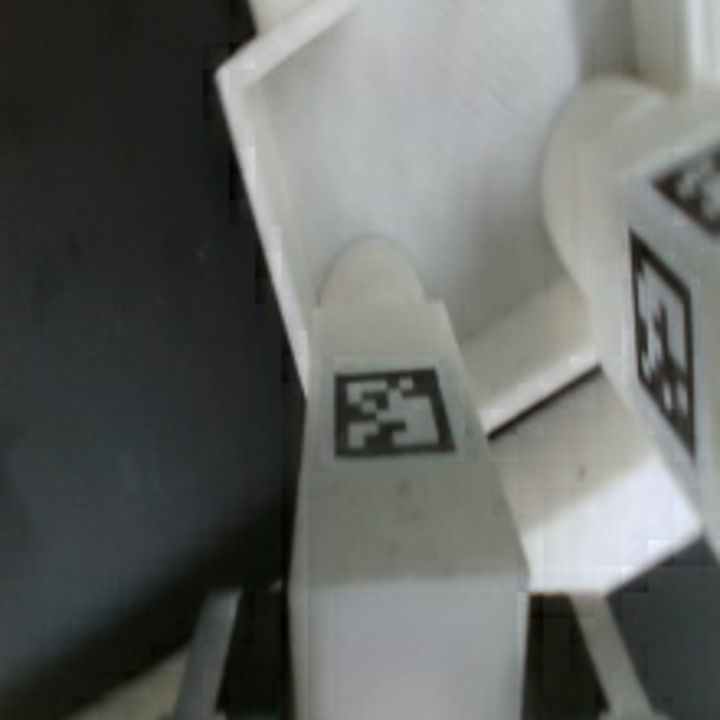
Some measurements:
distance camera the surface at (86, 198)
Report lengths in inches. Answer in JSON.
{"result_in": 5.7}
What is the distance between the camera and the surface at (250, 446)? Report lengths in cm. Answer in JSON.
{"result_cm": 16.4}
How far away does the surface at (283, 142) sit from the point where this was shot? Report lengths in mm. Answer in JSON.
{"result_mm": 142}
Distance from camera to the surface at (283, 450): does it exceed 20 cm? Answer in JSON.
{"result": false}
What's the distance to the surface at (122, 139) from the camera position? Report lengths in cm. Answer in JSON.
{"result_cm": 14.2}
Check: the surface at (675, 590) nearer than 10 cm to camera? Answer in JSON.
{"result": false}
